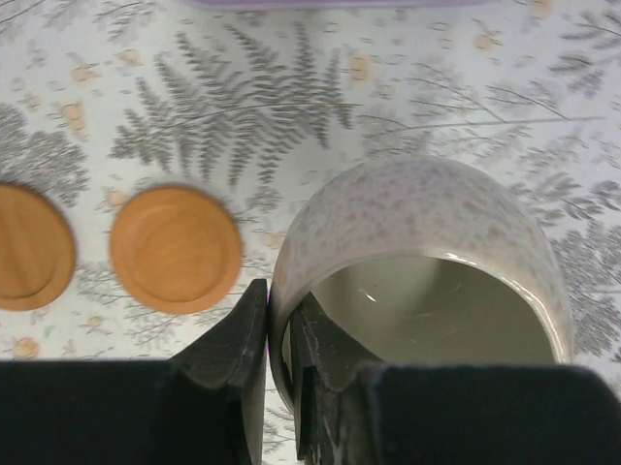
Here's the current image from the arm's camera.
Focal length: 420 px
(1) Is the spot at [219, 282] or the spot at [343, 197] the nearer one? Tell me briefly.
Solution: Looks like the spot at [343, 197].
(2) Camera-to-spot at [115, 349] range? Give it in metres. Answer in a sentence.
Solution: I'd say 0.298 metres.
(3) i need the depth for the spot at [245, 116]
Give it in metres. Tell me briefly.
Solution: Close to 0.265 metres.
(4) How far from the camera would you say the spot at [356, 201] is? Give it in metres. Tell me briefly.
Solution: Estimated at 0.120 metres.
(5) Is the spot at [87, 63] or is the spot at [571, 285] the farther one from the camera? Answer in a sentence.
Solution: That would be the spot at [571, 285].
